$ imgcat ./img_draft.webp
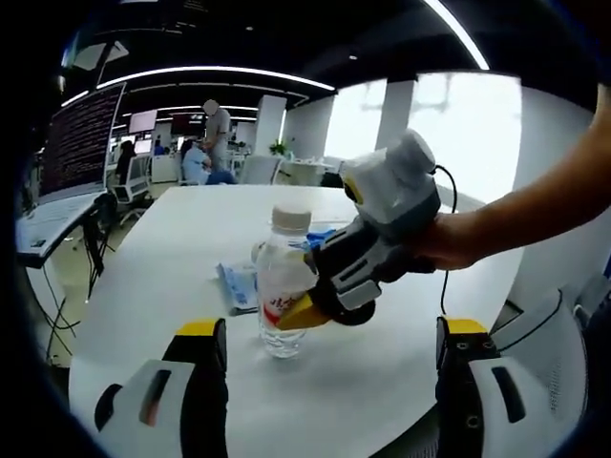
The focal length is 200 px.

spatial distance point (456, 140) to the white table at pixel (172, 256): 298.2 cm
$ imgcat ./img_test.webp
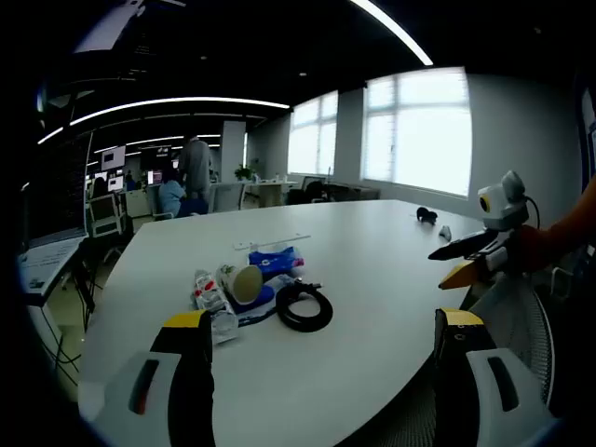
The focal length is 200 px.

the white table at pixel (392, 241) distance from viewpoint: 74.0 cm
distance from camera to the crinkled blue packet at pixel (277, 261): 47.4 cm
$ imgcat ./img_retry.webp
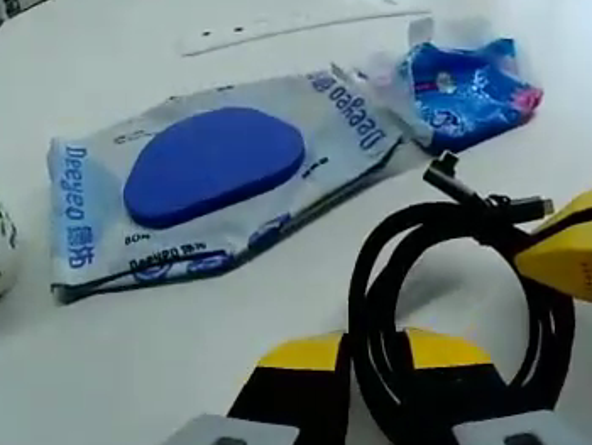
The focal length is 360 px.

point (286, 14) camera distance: 35.5 cm
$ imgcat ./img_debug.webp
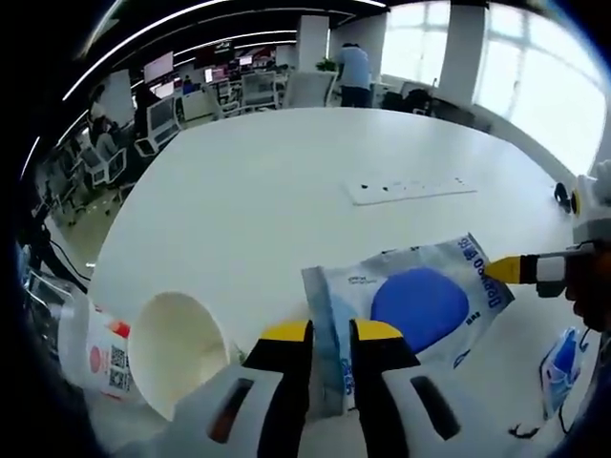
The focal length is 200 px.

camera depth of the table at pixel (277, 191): 28.2 cm
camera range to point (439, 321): 14.7 cm
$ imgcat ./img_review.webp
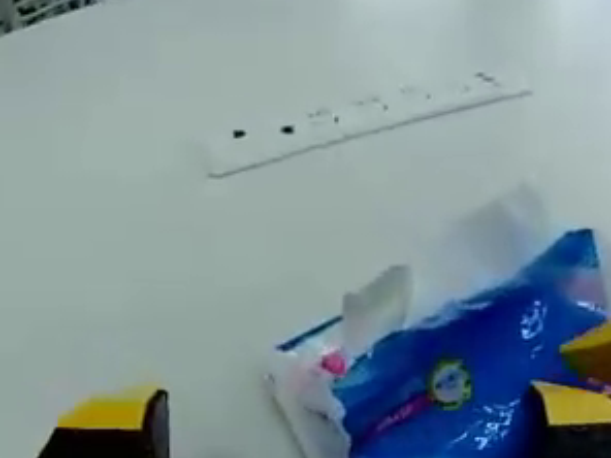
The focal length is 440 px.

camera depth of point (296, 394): 16.5 cm
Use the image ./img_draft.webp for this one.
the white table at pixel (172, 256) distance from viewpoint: 33.5 cm
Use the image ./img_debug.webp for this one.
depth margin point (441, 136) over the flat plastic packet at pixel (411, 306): 41.5 cm
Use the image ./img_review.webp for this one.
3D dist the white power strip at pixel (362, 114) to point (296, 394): 21.7 cm
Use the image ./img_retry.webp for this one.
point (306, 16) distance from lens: 35.1 cm
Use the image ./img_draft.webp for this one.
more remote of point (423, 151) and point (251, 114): Point (251, 114)
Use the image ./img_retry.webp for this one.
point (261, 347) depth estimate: 15.0 cm
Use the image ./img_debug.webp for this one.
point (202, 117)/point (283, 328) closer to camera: Point (283, 328)
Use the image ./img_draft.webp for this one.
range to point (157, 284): 25.3 cm
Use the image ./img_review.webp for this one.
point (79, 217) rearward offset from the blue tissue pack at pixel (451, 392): 11.0 cm
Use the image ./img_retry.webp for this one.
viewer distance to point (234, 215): 18.6 cm
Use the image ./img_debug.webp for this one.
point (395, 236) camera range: 23.3 cm
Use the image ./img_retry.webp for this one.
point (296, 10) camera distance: 36.0 cm
